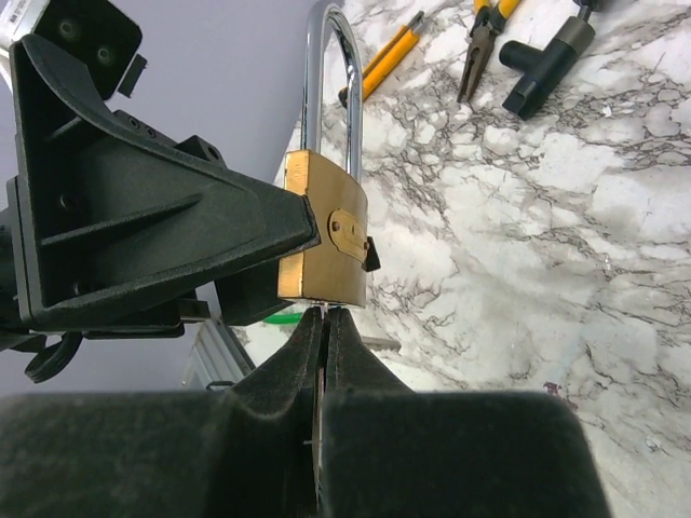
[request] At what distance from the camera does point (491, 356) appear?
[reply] 12.7 inches
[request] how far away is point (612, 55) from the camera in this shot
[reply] 11.8 inches
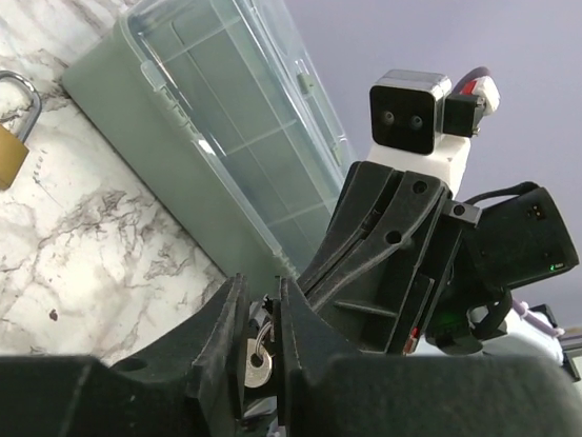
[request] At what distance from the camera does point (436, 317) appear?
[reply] 12.7 inches
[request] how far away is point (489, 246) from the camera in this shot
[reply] 10.9 inches
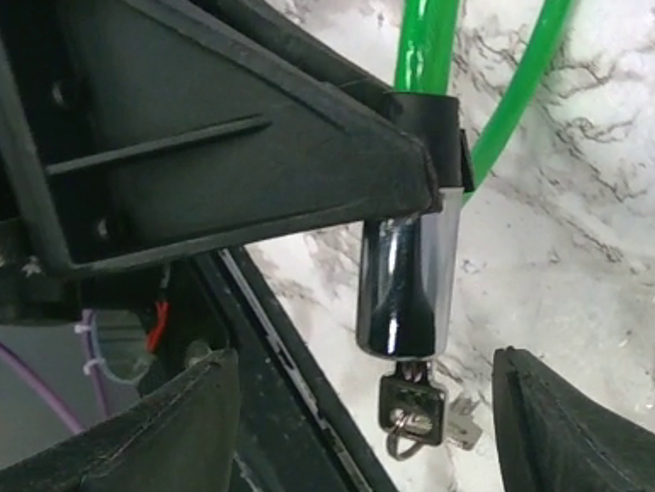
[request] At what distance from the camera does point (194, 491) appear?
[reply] 4.4 inches
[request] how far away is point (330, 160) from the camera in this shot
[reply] 5.3 inches
